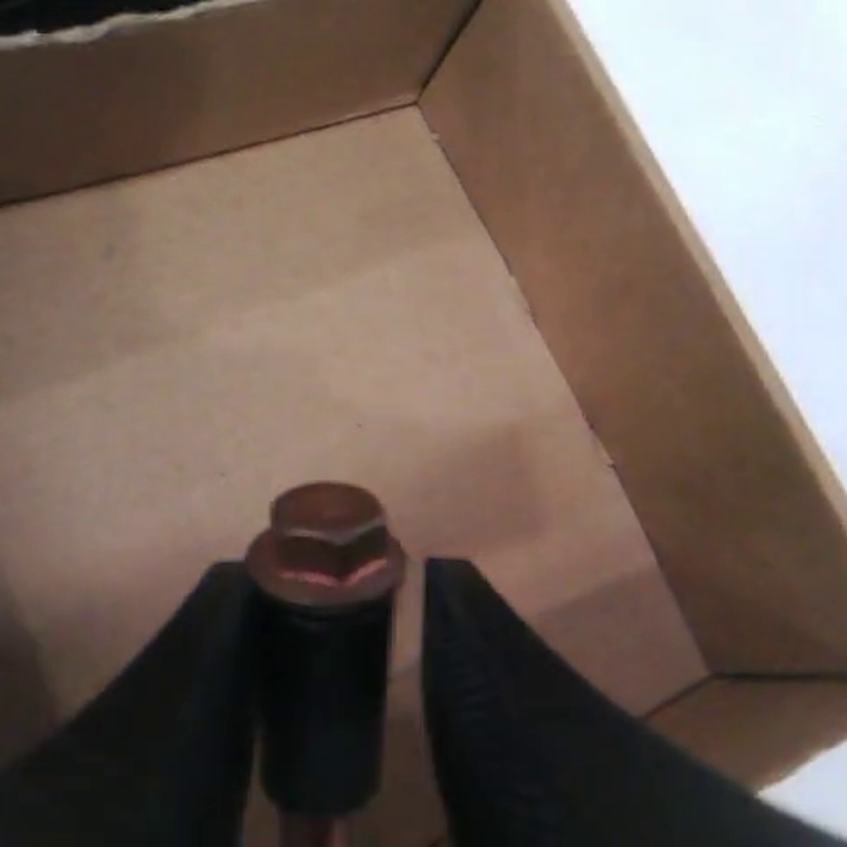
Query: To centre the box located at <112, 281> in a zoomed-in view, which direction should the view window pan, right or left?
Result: left
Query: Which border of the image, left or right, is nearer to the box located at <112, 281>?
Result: left
